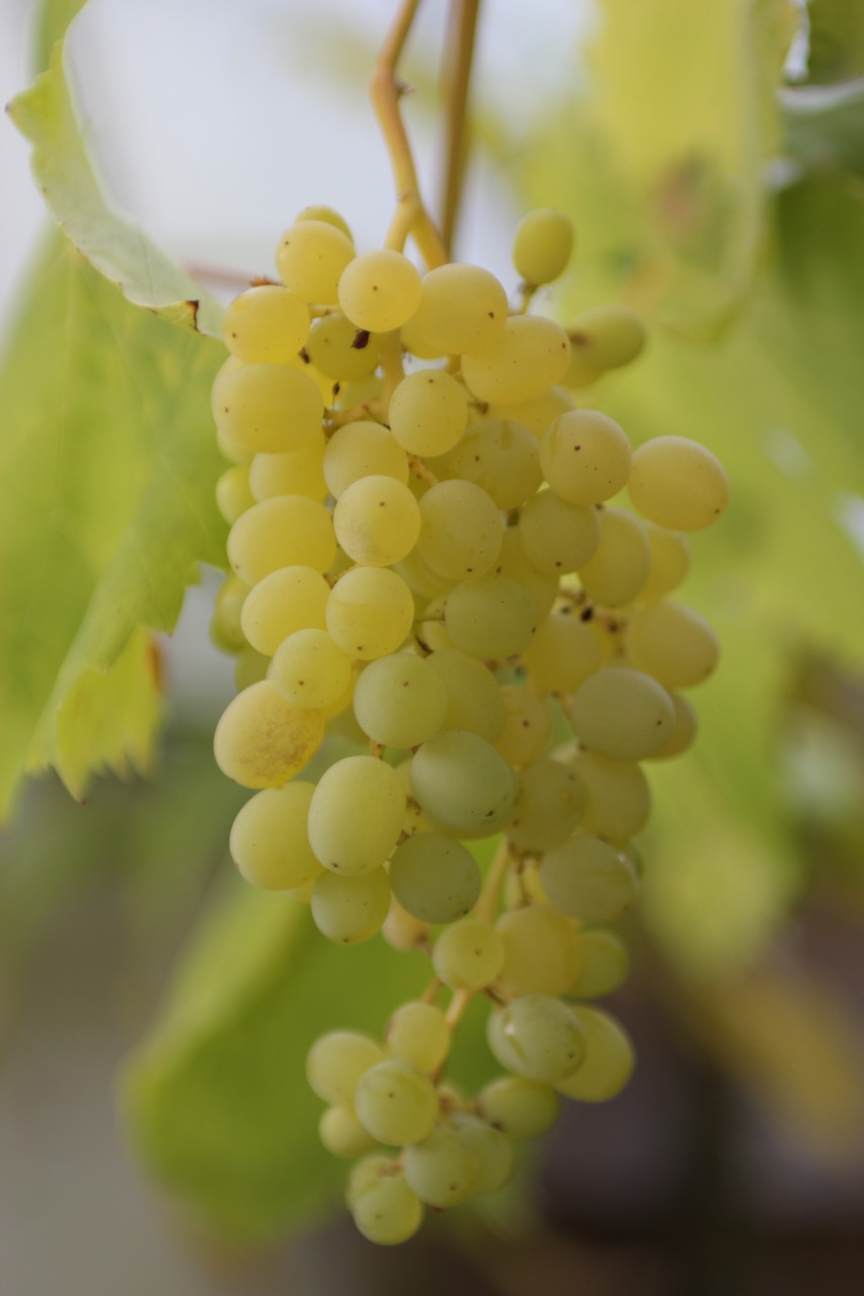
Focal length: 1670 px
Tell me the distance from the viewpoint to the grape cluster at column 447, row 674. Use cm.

about 26.6 cm

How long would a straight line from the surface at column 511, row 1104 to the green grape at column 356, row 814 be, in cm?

about 6.8 cm

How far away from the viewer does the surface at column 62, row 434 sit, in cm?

about 34.5 cm

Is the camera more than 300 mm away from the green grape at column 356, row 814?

no

